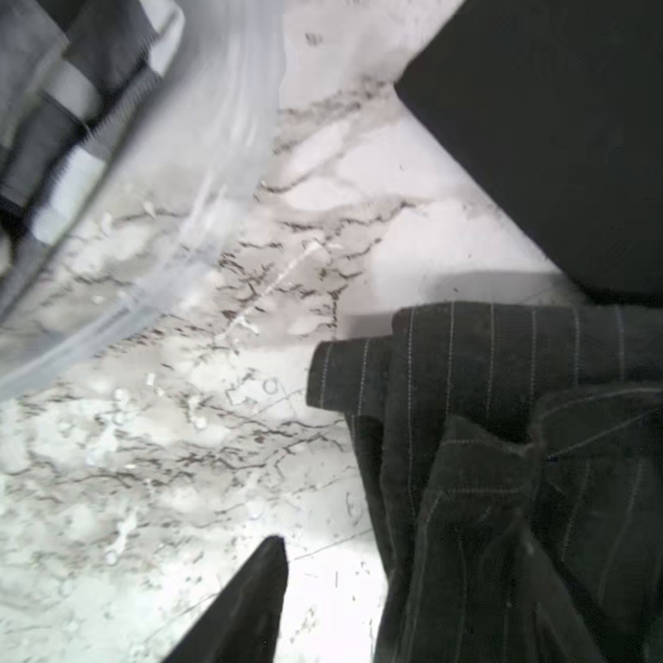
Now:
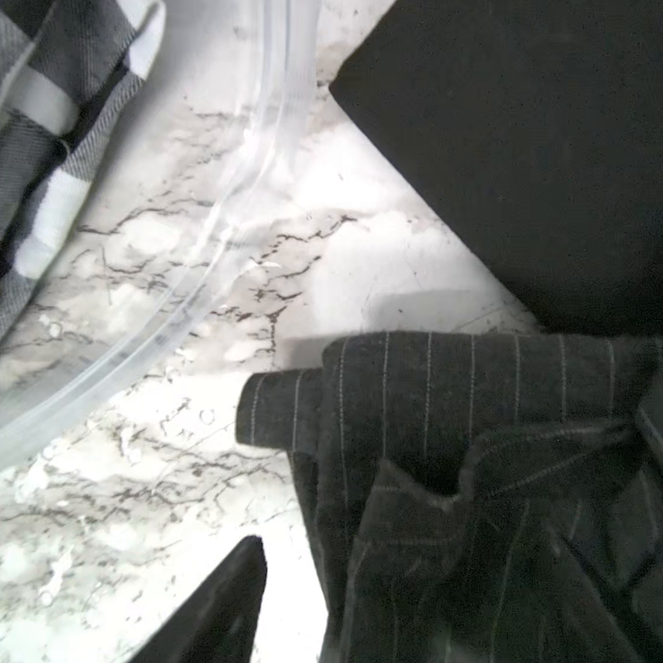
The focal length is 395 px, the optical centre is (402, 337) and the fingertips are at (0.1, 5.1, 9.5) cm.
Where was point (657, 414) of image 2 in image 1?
out of view
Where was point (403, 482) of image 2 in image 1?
[476, 433]
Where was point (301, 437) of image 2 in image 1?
[367, 400]
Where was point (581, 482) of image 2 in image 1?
[641, 440]
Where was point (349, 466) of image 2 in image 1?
[415, 425]
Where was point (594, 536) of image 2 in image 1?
[656, 492]
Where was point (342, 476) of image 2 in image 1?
[408, 435]
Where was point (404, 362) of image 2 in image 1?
[469, 328]
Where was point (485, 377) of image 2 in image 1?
[546, 342]
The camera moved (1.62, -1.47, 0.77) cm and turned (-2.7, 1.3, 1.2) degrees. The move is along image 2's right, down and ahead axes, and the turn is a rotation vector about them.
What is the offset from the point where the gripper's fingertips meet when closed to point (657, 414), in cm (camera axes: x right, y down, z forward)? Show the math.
Match in image 1: out of view, so can't triangulate
Estimated depth ≈ 9.3 cm
Right of the camera = (x − centre x) × depth / focal length = (657 − 402) × 9.3 / 395 = 6.0 cm
Down from the camera = (y − centre y) × depth / focal length = (414 − 337) × 9.3 / 395 = 1.8 cm
From the fingertips = (right, down, depth) − fingertips = (6.0, 1.8, 9.3) − (0.1, 5.1, 9.5) = (5.9, -3.3, -0.2) cm
Between the fingers? no
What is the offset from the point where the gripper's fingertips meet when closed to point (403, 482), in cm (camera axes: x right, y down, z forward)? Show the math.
Match in image 1: (476, 433)
Lens distortion: small
With the camera's turn undone = (476, 433) rotated by (2.7, -1.3, -1.2) degrees = (468, 412)
Disparity in y = 412 − 482 = -70 px
Pixels from centre = 412 − 337 = 75 px
Depth = (focal length × move down − pixels from centre × move ahead) / disparity = (395 × (-1.47) − 75 × 0.77) / (-70) = (-580.65 − 57.75) / (-70) = -638.4 / (-70) = 9.1 cm
Right of the camera ≈ 0.0 cm
Down from the camera ≈ 3.1 cm
From the fingertips = (right, down, depth) − fingertips = (0.0, 3.1, 9.1) − (0.1, 5.1, 9.5) = (-0.1, -2.0, -0.4) cm
Between the fingers? no
